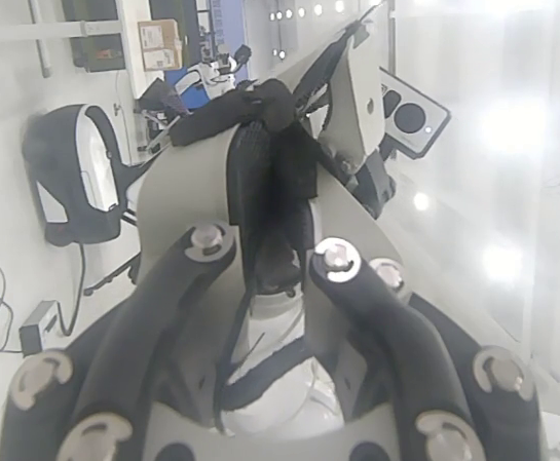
What depth would a depth sensor at the camera report for the point at 416,422?
A: 0.07 meters B: 0.20 meters C: 0.12 meters
Answer: A
Let me check the distance from the point at 507,147 to the point at 34,68.
A: 8.39 meters B: 5.30 meters
Answer: B
Please report the distance between the lens and the point at 481,198.
A: 2.77 meters B: 1.27 meters C: 6.07 meters
Answer: C
Tell which is farther away: the point at 400,36 or the point at 507,147.
A: the point at 400,36 B: the point at 507,147
Answer: A
Is it the case that the point at 397,336 lies farther from the camera than the point at 65,205?
A: Yes B: No
Answer: B
